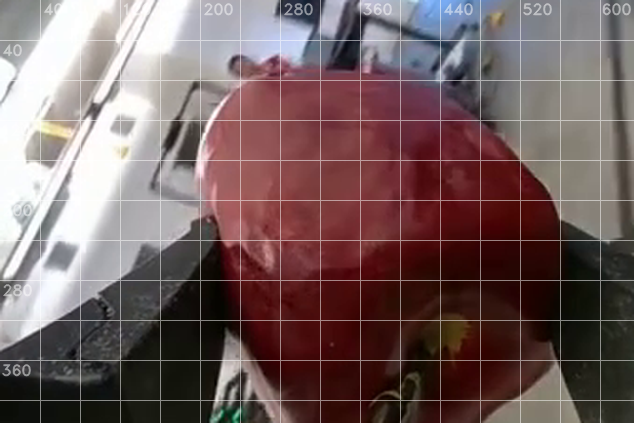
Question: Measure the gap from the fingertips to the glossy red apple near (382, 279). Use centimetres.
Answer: ~2.7cm.

